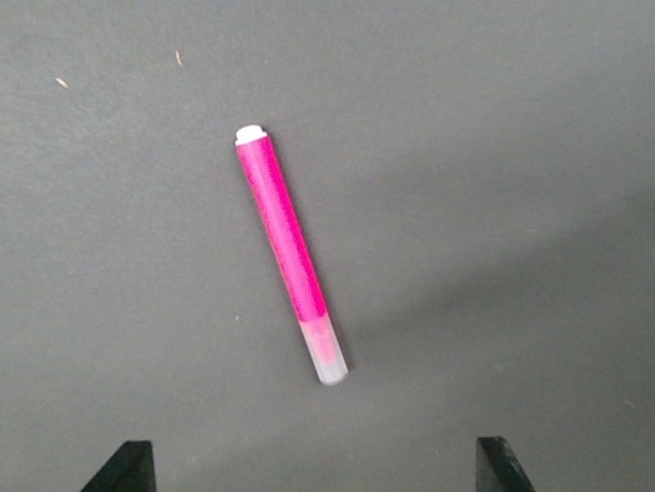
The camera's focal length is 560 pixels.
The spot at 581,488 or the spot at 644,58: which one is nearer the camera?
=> the spot at 644,58
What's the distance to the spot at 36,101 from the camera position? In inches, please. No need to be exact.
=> 10 in
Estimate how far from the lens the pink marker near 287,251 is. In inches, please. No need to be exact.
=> 11 in
